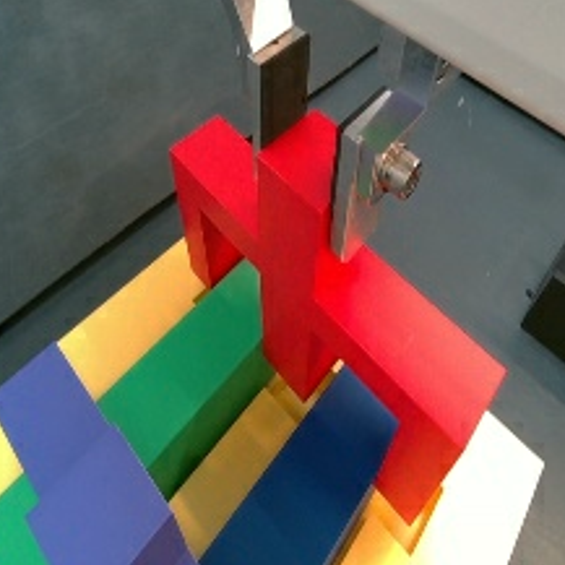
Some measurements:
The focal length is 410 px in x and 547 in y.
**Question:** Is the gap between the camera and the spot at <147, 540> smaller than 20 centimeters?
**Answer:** yes

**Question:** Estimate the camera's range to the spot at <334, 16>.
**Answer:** 47.7 centimeters

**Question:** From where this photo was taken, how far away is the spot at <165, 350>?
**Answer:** 20.2 centimeters

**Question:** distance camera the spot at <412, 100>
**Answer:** 10.4 centimeters

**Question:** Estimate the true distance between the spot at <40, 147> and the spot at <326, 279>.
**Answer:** 26.1 centimeters

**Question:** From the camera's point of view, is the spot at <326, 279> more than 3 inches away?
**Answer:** yes

